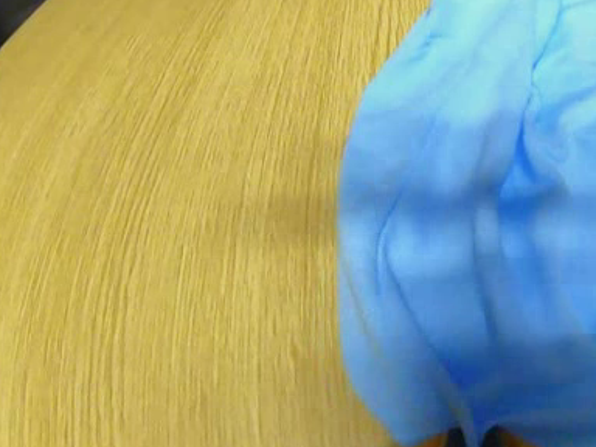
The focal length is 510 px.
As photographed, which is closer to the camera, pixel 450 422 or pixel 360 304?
pixel 450 422

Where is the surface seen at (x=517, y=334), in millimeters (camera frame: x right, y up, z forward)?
(68, -41, 142)

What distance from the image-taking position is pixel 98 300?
21.5 centimetres

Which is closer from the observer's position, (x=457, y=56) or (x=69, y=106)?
(x=457, y=56)

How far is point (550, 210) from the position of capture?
0.16 meters

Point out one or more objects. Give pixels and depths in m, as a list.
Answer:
- worktop (101, 222): 0.243 m

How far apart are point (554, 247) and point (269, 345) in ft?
0.36

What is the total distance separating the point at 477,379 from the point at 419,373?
1.9 cm

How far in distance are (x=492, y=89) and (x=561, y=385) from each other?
14.9cm

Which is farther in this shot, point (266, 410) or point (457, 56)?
point (457, 56)

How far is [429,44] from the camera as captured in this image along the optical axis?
238 millimetres

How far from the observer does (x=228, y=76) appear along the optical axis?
0.28 m

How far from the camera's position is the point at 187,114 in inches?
10.73

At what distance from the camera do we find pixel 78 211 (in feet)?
0.83

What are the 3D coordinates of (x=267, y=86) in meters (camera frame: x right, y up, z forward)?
(-0.020, 0.084, 0.266)

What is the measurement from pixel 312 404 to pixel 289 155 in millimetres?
124

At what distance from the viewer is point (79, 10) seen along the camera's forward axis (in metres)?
0.46

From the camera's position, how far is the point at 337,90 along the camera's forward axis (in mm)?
247
